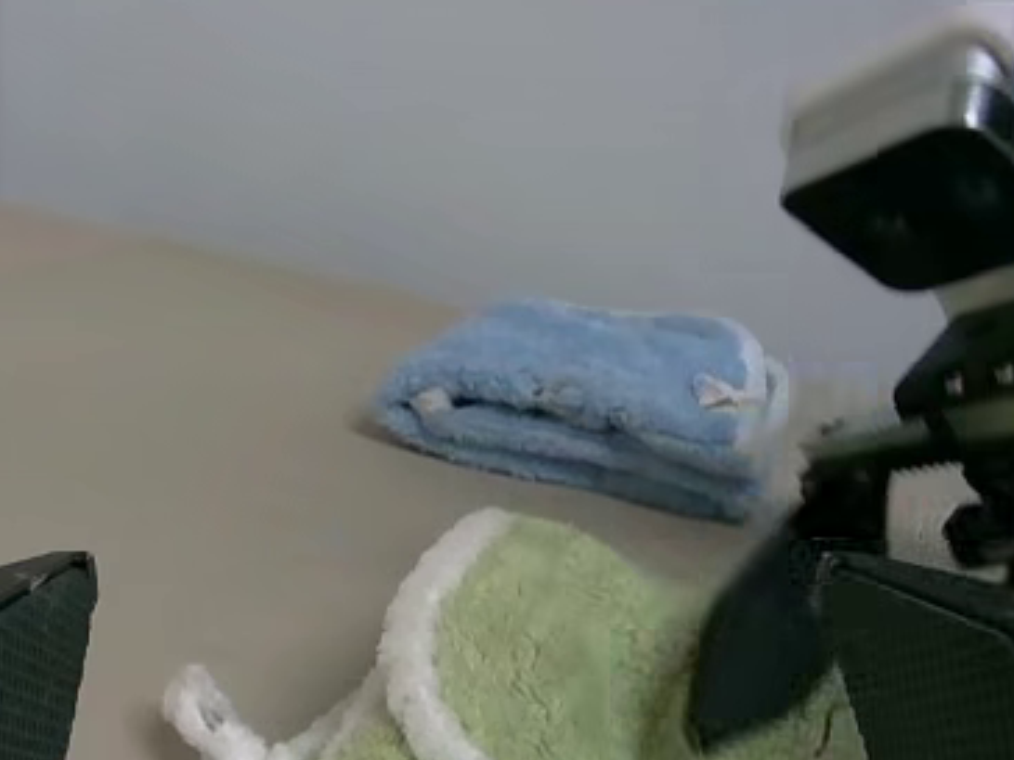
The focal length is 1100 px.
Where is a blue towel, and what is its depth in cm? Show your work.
Position in the image: (580, 396)
Opposite edges: (414, 351), (772, 432)
Apparent size = sqrt((772 - 414)^2 + (432 - 351)^2) = 367 px
Physical size: about 12.6 cm
Depth = focal length * physical size / apparent size = 1100 * 12.6 / 367 = 37.8 cm
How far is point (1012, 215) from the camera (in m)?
0.19
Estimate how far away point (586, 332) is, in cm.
40.5
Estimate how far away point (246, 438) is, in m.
0.39
